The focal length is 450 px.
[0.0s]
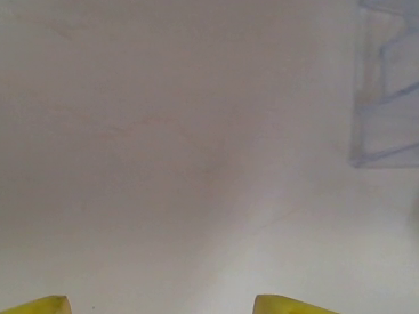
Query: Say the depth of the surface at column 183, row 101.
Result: Around 21.5 centimeters
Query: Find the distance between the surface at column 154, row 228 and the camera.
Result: Around 21.3 centimeters
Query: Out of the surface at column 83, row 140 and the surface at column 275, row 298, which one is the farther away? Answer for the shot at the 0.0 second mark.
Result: The surface at column 83, row 140
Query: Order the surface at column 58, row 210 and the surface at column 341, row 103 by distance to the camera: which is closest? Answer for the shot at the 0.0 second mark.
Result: The surface at column 58, row 210
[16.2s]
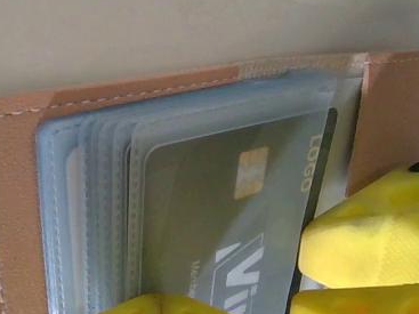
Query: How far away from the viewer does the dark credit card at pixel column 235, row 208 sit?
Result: Around 10.2 centimeters
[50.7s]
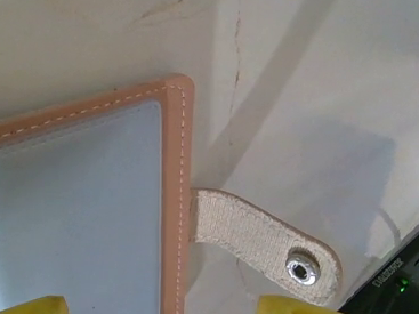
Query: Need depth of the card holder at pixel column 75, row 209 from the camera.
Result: Around 10.3 centimeters
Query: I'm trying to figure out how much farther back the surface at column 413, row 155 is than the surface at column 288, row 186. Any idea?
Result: Around 11.5 centimeters
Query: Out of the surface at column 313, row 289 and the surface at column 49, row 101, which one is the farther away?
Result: The surface at column 313, row 289
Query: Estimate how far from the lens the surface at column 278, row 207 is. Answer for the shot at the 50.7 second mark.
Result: Around 19.5 centimeters
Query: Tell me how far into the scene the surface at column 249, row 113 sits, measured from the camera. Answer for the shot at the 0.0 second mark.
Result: Around 23.5 centimeters
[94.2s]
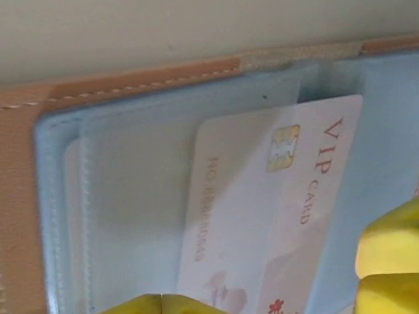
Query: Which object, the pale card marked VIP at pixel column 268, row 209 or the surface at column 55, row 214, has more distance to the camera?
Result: The pale card marked VIP at pixel column 268, row 209
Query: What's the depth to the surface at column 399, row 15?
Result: Around 13.3 centimeters
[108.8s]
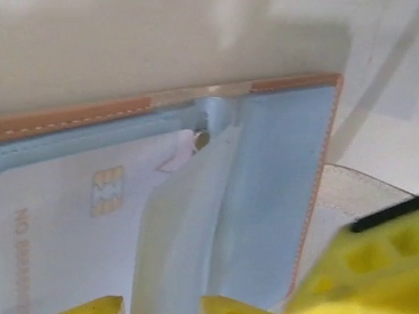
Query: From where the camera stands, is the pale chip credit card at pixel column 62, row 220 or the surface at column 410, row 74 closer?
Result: The pale chip credit card at pixel column 62, row 220
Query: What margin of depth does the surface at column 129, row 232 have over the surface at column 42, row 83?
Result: Around 2.5 centimeters
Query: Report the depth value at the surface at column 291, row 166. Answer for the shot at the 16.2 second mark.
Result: Around 11.0 centimeters
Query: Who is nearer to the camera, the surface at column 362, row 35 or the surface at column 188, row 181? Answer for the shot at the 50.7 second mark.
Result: The surface at column 188, row 181
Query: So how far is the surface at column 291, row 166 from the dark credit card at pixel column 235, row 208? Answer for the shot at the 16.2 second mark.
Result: Around 1.8 centimeters
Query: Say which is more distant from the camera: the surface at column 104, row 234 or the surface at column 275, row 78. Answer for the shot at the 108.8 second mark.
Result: The surface at column 275, row 78
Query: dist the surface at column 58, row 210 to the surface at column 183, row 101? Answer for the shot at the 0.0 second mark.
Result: Around 7.7 centimeters
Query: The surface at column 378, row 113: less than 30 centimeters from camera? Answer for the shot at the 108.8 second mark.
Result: Yes
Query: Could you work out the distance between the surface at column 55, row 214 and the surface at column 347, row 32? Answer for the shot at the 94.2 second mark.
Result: Around 8.7 centimeters
